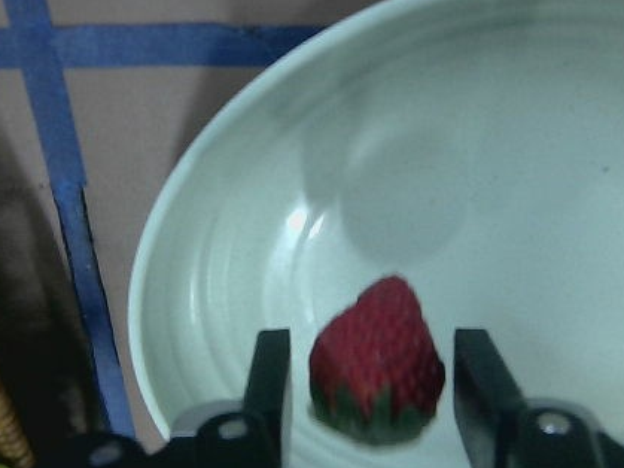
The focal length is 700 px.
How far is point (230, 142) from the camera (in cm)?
14.5
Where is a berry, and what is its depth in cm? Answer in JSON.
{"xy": [379, 359], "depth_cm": 14.1}
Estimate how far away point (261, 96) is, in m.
0.136
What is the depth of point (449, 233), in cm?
17.6
